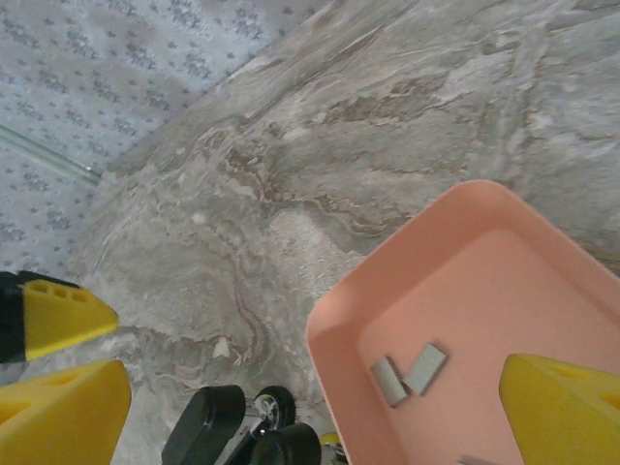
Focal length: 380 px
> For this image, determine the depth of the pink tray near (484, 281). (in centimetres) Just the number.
20.4
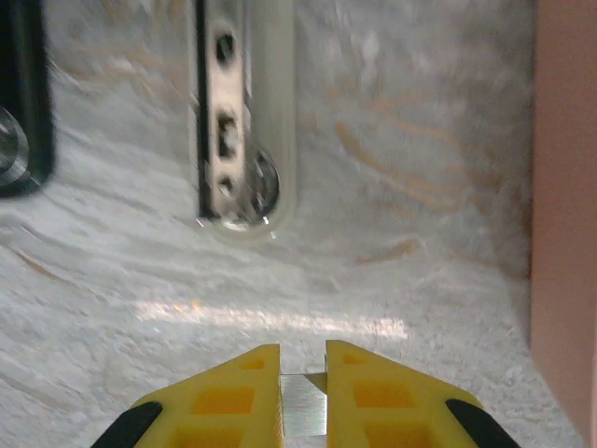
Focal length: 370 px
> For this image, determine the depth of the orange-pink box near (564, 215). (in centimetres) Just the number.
10.4
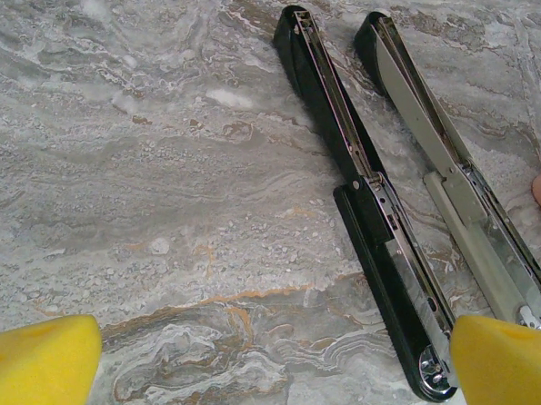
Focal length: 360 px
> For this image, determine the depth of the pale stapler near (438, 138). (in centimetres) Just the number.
26.5
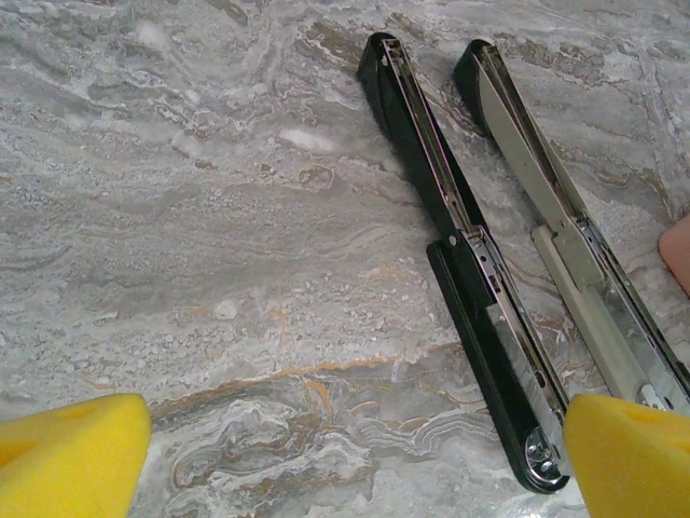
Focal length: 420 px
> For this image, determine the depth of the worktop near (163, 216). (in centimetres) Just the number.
21.9
